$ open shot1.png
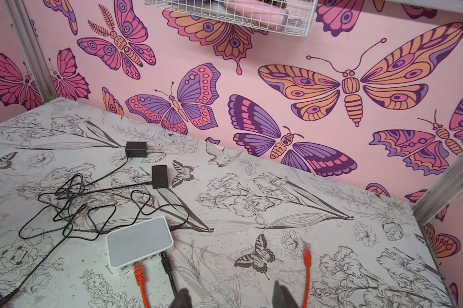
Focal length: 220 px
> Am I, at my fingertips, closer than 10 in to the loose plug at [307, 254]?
No
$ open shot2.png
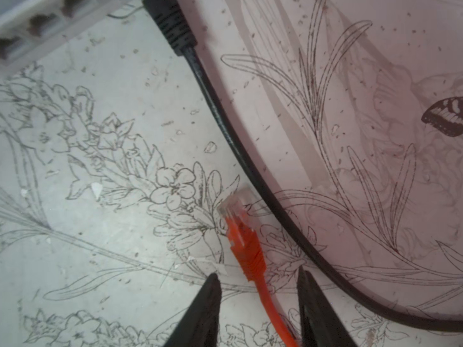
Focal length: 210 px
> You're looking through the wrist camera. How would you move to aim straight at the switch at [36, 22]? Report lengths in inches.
Left by 3.4 in, up by 3.8 in
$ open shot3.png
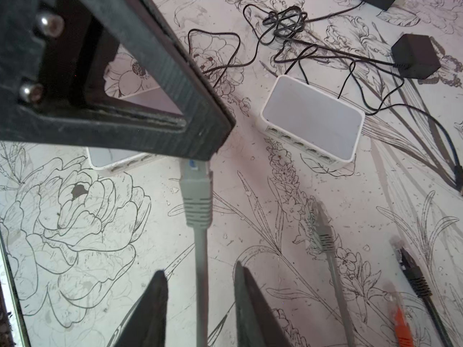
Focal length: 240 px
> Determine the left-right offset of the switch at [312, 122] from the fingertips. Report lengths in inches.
Right by 4.8 in
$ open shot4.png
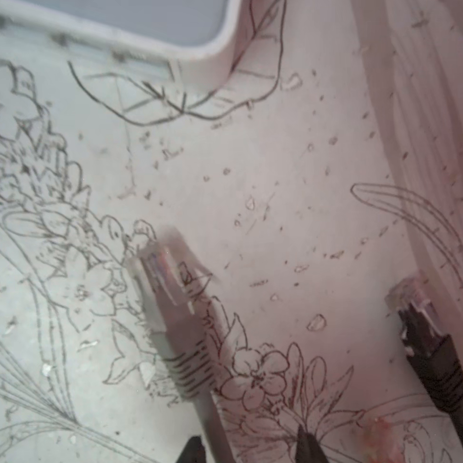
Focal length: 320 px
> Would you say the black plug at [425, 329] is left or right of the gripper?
Right
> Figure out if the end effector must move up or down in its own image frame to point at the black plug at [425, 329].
Up
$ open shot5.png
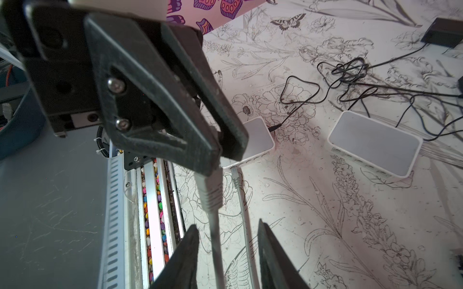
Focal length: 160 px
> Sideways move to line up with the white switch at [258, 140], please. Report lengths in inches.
Right by 2.3 in
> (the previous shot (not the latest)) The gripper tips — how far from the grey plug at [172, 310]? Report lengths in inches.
1.8 in
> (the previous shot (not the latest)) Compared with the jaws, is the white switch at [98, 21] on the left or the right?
Left
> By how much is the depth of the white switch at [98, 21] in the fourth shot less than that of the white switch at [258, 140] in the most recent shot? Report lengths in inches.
8.6 in
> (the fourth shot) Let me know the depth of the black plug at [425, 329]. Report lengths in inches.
4.0 in
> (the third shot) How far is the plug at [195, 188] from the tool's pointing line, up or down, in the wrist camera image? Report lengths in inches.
Up by 1.1 in
